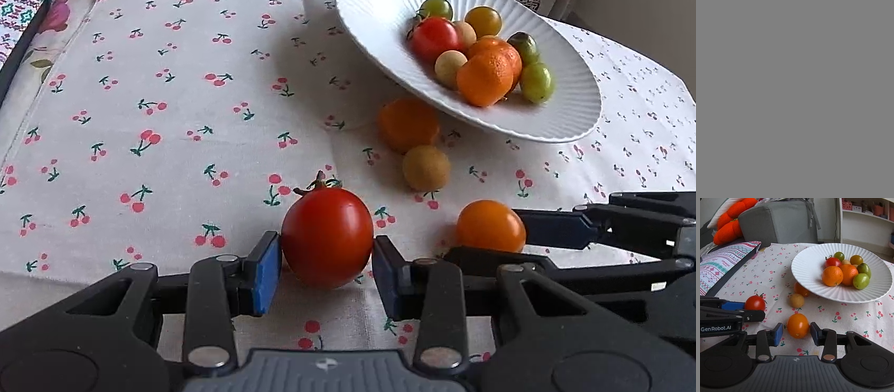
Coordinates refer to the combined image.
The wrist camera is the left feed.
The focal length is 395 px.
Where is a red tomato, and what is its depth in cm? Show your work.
Position in the image: (327, 238)
Edge pixels: (304, 284), (350, 192)
Apparent span = sqrt((350 - 304)**2 + (284 - 192)**2) = 103 px
Physical span ~ 4.0 cm
Depth = focal length * physical span / apparent span = 395 * 4.0 / 103 = 15.3 cm
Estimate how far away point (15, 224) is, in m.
0.151
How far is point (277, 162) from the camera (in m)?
0.208
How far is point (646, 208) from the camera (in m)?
0.142
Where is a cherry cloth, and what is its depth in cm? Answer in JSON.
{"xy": [180, 87], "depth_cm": 23.4}
